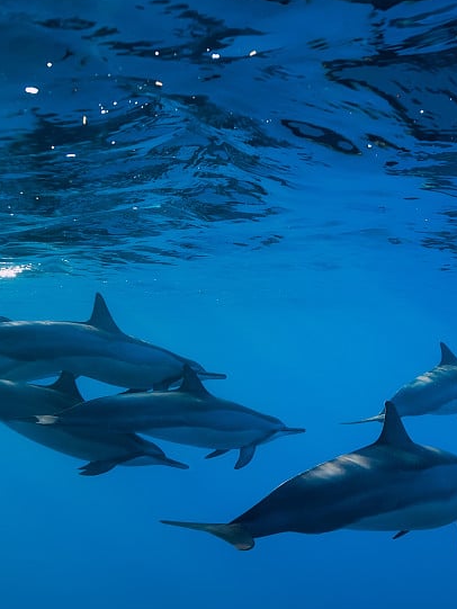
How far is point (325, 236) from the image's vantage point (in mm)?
22481

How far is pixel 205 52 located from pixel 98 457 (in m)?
6.23

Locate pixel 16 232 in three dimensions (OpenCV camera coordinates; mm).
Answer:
(-6834, -2297, 20570)

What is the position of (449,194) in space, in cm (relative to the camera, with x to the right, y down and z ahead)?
(575, -285, 1664)

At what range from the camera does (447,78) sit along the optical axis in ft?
32.5

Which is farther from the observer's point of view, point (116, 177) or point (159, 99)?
point (116, 177)

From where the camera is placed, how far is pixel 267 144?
13235mm

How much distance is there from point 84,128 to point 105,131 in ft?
1.22

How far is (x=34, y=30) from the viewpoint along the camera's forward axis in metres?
8.50

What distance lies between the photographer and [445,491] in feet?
15.7

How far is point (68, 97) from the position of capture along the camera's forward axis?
10467 mm

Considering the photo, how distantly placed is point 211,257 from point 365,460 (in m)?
22.4

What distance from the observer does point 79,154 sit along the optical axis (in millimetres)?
13205

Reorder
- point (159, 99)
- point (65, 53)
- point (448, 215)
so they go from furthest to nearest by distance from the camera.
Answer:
point (448, 215)
point (159, 99)
point (65, 53)

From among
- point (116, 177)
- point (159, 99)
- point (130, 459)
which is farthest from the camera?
point (116, 177)

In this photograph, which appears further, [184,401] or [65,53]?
[65,53]

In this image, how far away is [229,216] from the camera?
64.0ft

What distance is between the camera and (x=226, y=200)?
58.0 feet

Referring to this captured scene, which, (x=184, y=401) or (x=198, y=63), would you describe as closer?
(x=184, y=401)

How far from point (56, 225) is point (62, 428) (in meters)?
15.5

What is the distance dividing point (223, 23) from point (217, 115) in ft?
10.9

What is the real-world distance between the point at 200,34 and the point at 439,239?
618 inches

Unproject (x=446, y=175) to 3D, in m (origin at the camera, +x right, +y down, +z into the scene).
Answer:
(5.07, -2.99, 14.92)
